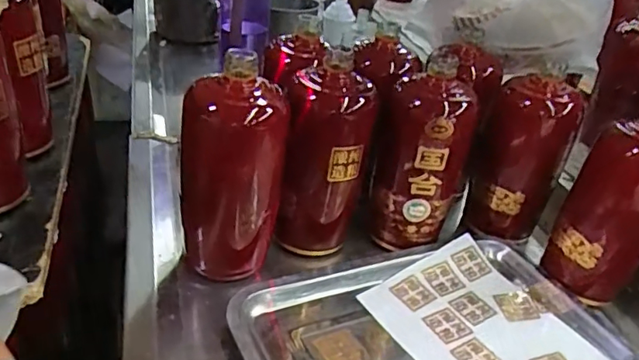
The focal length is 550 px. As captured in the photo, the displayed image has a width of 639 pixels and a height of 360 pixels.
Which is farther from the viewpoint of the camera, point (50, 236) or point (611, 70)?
point (611, 70)

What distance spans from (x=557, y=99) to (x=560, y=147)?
4.6cm

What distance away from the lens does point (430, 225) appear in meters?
0.526

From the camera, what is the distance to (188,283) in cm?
47.2

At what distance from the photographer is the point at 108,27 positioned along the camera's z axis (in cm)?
174.1

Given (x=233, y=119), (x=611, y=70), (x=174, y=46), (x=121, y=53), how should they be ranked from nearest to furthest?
1. (x=233, y=119)
2. (x=611, y=70)
3. (x=174, y=46)
4. (x=121, y=53)

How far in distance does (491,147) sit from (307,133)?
23.0cm

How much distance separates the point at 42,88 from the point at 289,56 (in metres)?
0.287

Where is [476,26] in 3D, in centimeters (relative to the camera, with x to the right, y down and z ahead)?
(16.2, -15.8, 57.3)

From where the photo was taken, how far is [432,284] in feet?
1.666

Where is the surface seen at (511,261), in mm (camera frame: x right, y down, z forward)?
(188, 79, 544)

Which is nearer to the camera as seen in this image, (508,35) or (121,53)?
(508,35)

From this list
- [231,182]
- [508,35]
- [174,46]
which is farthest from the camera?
[174,46]

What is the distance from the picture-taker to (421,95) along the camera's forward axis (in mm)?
486

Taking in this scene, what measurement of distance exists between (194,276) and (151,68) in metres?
0.452

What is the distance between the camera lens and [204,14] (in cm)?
91.4

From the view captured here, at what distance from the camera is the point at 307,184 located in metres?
0.505

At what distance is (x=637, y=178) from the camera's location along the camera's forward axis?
0.474 m

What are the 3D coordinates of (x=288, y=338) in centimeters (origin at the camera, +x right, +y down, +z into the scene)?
(-2.5, 12.4, 43.5)

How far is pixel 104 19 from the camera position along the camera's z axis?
1.724 m

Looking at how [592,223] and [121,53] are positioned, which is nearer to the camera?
[592,223]

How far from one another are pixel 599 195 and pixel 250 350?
33.6 centimetres

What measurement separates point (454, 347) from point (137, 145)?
1.342ft
